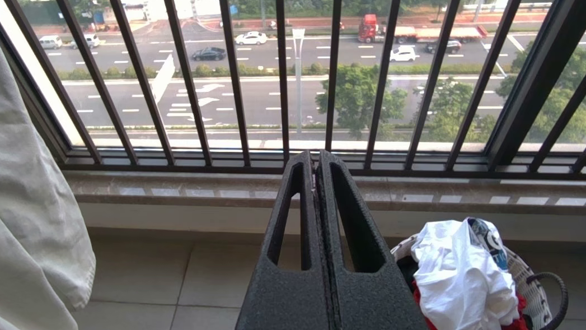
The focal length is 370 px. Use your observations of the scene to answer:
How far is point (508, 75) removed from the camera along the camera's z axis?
97.4 centimetres

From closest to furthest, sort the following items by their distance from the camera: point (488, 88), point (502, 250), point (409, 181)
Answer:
1. point (502, 250)
2. point (488, 88)
3. point (409, 181)

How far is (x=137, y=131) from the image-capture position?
114.3 cm

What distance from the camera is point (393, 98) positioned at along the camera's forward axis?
3.375ft

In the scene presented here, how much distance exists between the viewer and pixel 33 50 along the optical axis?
0.90 m

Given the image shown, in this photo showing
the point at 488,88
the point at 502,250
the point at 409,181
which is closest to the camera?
the point at 502,250

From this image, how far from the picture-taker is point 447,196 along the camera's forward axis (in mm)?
1138

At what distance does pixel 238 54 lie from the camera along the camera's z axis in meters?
0.94

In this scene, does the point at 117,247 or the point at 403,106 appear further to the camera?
the point at 117,247

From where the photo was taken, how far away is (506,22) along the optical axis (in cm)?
83.7

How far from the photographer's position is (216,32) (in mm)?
895

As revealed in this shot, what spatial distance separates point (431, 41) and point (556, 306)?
0.91m

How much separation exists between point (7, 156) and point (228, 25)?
1.745 ft

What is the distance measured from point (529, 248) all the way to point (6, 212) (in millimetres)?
1456

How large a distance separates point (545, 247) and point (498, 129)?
480 millimetres

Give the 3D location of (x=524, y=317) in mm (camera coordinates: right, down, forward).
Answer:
(536, 353, 845)

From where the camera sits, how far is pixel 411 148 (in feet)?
3.55

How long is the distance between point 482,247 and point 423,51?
483 millimetres

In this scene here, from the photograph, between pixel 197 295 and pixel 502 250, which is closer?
pixel 502 250

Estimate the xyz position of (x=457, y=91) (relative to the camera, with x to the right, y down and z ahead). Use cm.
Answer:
(44.3, -19.9, 100.3)

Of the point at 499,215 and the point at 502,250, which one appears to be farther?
the point at 499,215

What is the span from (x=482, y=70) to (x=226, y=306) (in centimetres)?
100.2

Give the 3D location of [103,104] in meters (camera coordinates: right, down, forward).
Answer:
(-0.552, -0.177, 1.056)
